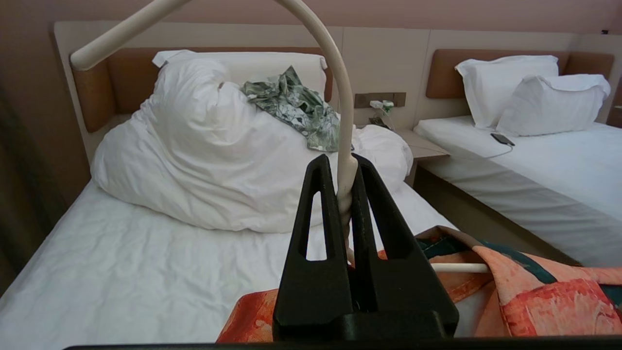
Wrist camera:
- need distance the surface at 493,136 to the surface at 537,103
- ~0.28 m
- whats closer to the camera the surface at 87,214 or the surface at 537,103
- the surface at 87,214
- Of the surface at 153,326 and the surface at 541,140, which lies nearer to the camera?
- the surface at 153,326
- Is the surface at 493,136 nearer than 3 m to the camera or not? True or false?
- true
- Work out which of the surface at 115,220 and the surface at 544,138 is closer to the camera.
- the surface at 115,220
